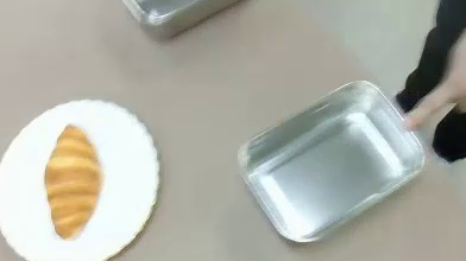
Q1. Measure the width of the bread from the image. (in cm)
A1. Maybe 6.8 cm.

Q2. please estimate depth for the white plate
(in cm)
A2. It's 52.8 cm away.

